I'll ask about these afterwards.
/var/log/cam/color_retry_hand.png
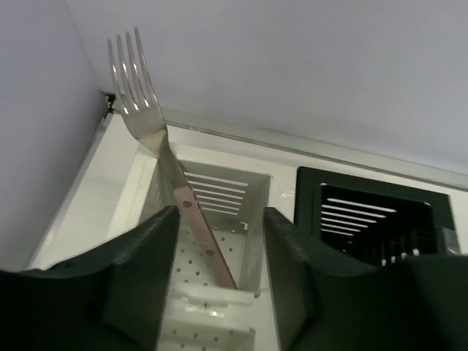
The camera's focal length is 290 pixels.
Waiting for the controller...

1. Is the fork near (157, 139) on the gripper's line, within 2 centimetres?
nope
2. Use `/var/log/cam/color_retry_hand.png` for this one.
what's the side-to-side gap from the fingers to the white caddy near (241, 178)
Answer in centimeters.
right: 1.2 centimetres
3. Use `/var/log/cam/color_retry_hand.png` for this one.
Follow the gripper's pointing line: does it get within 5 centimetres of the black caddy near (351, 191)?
nope
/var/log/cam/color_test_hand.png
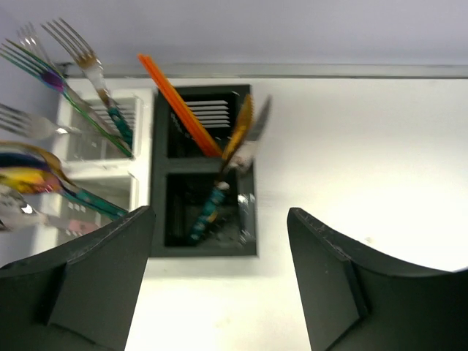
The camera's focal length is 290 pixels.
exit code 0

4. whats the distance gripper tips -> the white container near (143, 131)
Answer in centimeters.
19.3 centimetres
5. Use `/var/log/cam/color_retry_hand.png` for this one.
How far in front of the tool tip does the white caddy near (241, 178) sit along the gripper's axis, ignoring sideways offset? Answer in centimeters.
4.1 centimetres
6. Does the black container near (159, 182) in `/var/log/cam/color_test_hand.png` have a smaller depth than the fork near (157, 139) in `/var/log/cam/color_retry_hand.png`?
nope
